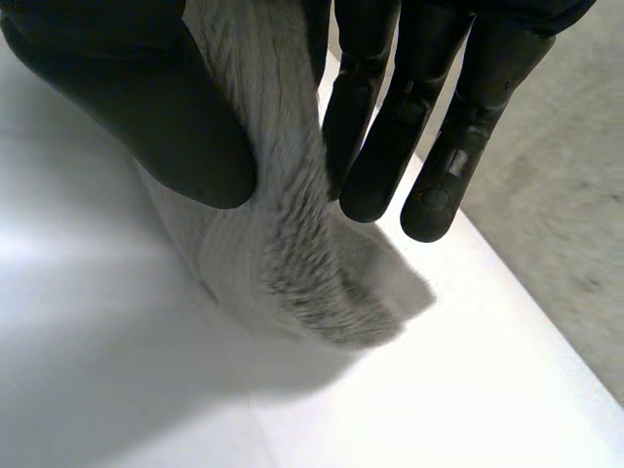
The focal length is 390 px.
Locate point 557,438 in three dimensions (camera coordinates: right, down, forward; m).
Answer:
(0.213, 0.178, 0.327)

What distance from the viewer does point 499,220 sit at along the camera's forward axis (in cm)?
60.1

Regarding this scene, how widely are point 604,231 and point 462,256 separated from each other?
22.1 centimetres

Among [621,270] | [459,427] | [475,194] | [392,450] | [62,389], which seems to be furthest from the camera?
[475,194]

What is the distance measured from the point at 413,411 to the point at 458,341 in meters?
0.110

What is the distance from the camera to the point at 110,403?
144 millimetres

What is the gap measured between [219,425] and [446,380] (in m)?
0.177

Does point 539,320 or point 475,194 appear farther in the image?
point 475,194

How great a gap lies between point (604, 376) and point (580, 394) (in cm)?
12.7

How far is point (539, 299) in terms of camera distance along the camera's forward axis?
570mm

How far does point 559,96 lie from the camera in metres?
0.545

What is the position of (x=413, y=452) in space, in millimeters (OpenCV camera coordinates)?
(58, 122, 210)

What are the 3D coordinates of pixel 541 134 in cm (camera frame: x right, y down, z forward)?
(34.3, -14.2, 56.1)

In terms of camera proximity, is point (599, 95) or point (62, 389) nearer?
point (62, 389)

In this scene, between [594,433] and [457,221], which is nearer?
[594,433]

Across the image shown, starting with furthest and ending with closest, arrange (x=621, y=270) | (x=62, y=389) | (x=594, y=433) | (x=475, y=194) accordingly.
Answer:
(x=475, y=194) > (x=621, y=270) > (x=594, y=433) > (x=62, y=389)

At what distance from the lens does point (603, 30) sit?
0.512 metres

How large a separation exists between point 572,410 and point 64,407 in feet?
1.489

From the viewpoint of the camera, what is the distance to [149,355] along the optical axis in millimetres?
162

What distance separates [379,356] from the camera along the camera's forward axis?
243mm

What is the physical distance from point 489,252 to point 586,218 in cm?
13.2

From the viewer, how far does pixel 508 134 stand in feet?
1.929

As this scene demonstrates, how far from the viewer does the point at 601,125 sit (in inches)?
20.31
